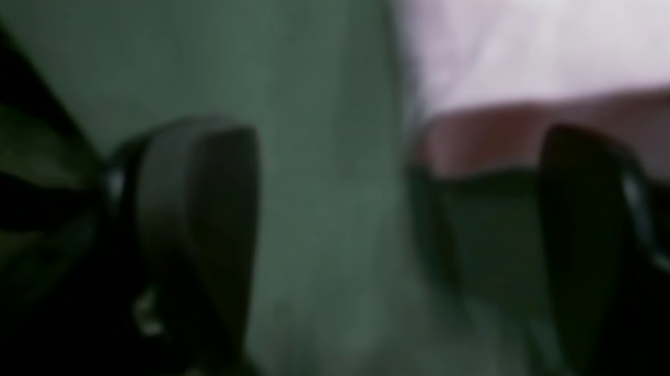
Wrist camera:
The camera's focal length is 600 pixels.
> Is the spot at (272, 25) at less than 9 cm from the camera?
no
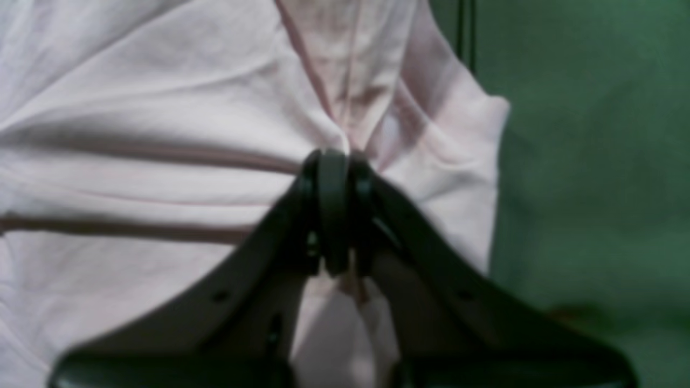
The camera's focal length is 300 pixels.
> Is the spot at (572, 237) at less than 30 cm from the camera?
yes
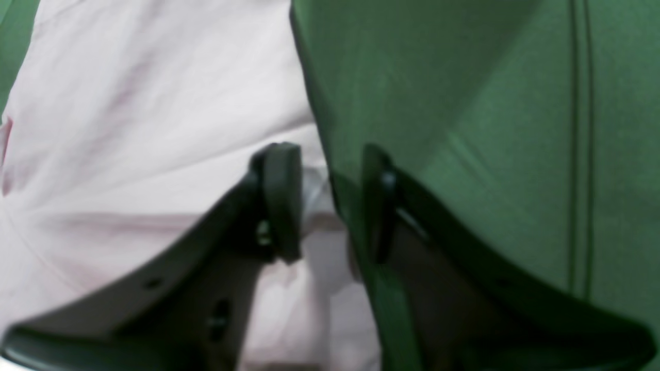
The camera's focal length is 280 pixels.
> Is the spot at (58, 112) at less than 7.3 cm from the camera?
no
